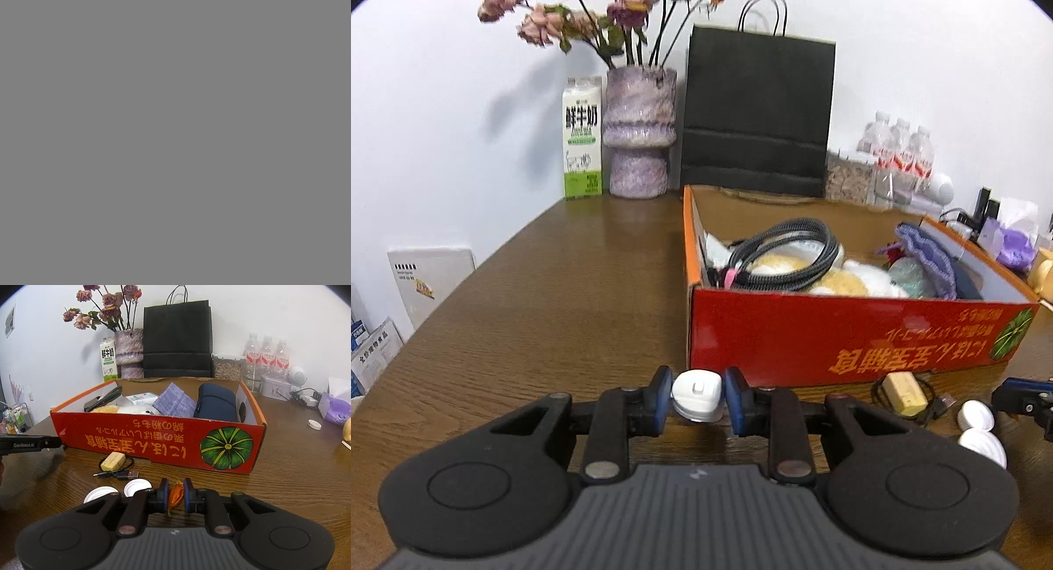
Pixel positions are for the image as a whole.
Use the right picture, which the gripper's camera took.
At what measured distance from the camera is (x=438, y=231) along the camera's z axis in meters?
0.70

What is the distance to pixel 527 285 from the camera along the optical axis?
289mm

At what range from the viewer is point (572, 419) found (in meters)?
0.09

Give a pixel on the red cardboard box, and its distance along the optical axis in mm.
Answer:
(855,346), 176 mm

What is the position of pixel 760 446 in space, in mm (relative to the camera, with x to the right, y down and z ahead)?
(33, 82, 160)

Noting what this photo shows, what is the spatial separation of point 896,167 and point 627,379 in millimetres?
674

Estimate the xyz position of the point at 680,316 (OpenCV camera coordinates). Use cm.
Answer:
(-1.5, 1.9, 26.1)

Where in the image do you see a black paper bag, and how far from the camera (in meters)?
[759, 115], 0.491 meters

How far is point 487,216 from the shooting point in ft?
2.25

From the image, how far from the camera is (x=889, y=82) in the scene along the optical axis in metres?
0.52

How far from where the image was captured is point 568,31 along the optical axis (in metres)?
0.37

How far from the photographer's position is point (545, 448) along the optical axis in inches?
2.55

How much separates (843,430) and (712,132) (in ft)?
1.75

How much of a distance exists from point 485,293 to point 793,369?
0.922 feet

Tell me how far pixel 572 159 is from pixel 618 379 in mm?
484

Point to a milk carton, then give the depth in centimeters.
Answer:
(583, 140), 52.1 centimeters

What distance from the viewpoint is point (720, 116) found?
49.5cm

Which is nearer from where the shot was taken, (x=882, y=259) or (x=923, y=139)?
(x=882, y=259)

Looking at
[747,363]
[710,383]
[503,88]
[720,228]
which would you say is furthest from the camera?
[503,88]

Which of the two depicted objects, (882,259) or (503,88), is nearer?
(882,259)
